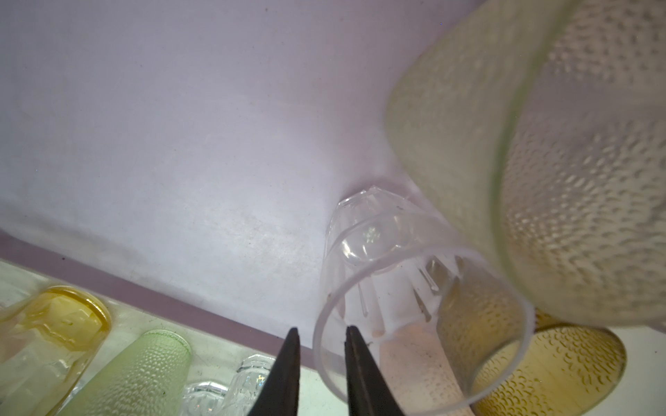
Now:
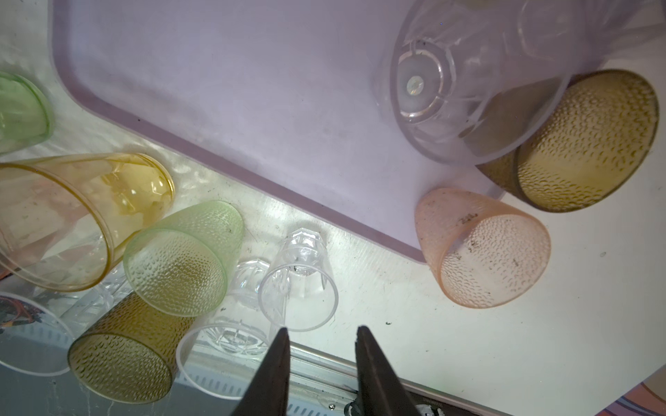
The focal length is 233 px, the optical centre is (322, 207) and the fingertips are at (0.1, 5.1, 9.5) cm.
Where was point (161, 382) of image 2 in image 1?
out of view
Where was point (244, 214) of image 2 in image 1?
[192, 341]
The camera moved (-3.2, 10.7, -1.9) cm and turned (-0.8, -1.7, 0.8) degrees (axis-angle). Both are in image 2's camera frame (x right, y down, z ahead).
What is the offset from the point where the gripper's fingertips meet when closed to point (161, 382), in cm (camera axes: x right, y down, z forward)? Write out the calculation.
Same point in image 1: out of view, so can't triangulate
Depth by eye ≈ 18.6 cm
Right of the camera ≈ -12.8 cm
Down from the camera ≈ 13.1 cm
From the fingertips = (right, down, depth) − fingertips = (-12.8, 13.1, 18.6) − (0.1, 5.1, 9.5) = (-12.9, 8.0, 9.1) cm
Would the fingertips close on that exact spot? no
